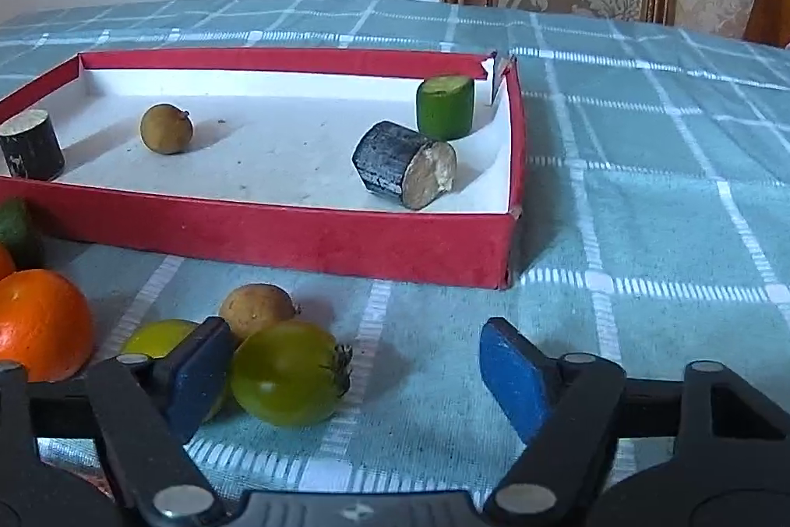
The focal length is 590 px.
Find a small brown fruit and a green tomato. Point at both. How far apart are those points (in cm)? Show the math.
Small brown fruit: at (164, 125), depth ≈ 31.4 cm
Green tomato: at (290, 372), depth ≈ 15.6 cm
Offset across the image ≈ 12.4 cm
Depth offset = 31.4 - 15.6 = 15.8 cm
Straight-line distance = sqrt(offset across the image^2 + depth offset^2) = sqrt(12.4^2 + 15.8^2) = 20.1 cm
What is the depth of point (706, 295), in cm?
21.3
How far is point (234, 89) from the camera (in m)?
0.399
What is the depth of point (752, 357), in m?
0.180
